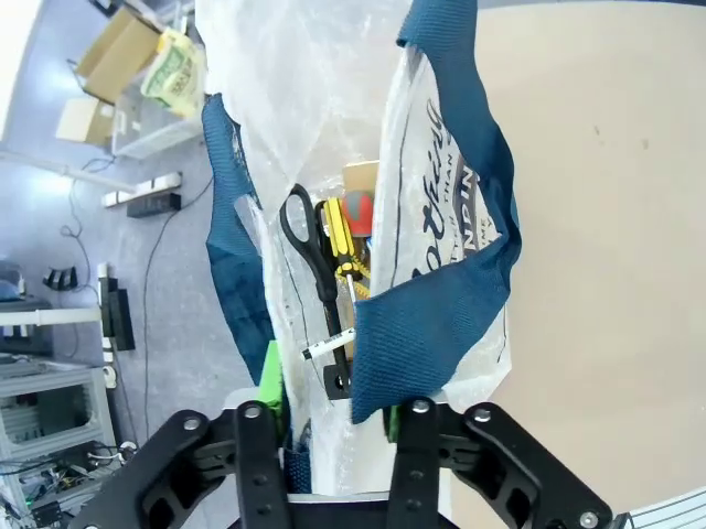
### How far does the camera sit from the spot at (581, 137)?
34.9 cm

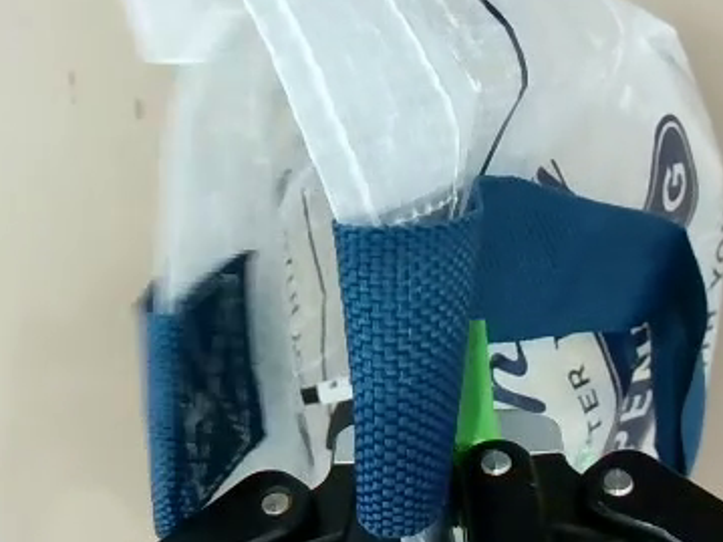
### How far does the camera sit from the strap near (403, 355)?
9.5 cm

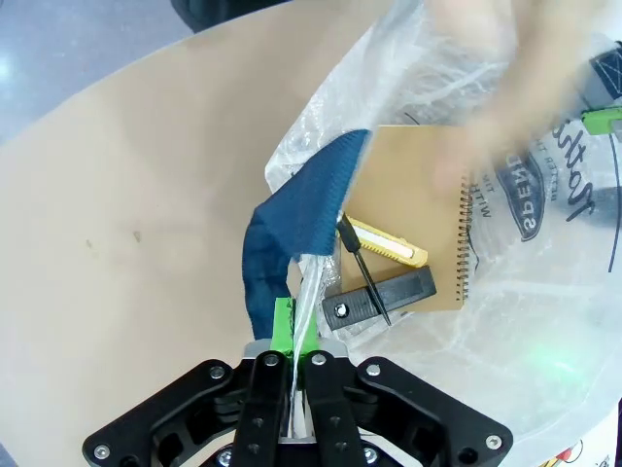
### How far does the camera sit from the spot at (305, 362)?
11.7 cm

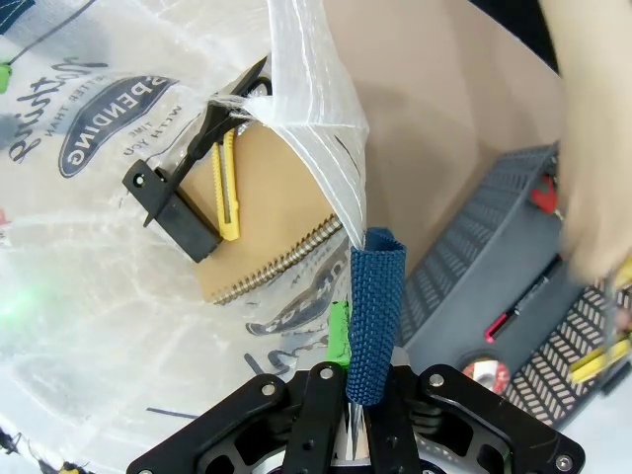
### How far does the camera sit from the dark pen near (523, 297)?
35.4 cm

